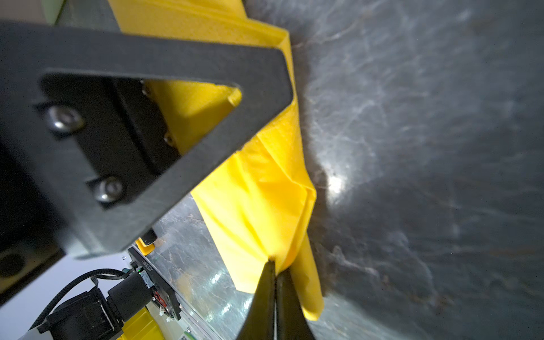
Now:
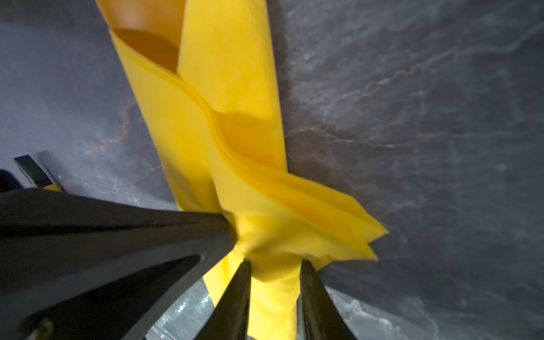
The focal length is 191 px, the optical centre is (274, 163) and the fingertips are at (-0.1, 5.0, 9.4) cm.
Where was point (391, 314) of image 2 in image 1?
[376, 259]
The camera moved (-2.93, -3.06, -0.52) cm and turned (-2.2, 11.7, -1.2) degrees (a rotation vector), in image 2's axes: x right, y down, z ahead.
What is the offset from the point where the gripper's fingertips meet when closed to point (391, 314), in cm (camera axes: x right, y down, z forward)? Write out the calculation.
Match in image 1: (376, 259)
Lens distortion: small
Corrected for the turn = (376, 259) rotated by (2.2, -11.7, 1.2) degrees = (327, 244)
Disparity in y = 244 - 314 = -70 px
Pixels from centre = 244 - 163 = 81 px
Depth = (focal length * move down - pixels from centre * move ahead) / disparity = (191 * (-3.06) - 81 * (-0.52)) / (-70) = (-584.46 - (-42.12)) / (-70) = -542.34 / (-70) = 7.7 cm
Right of the camera: about 4.7 cm
Down from the camera: about 5.7 cm
From the fingertips = (right, down, depth) - fingertips = (4.7, 5.7, 7.7) - (-0.1, 5.0, 9.4) = (4.8, 0.7, -1.7) cm
Between the fingers? maybe
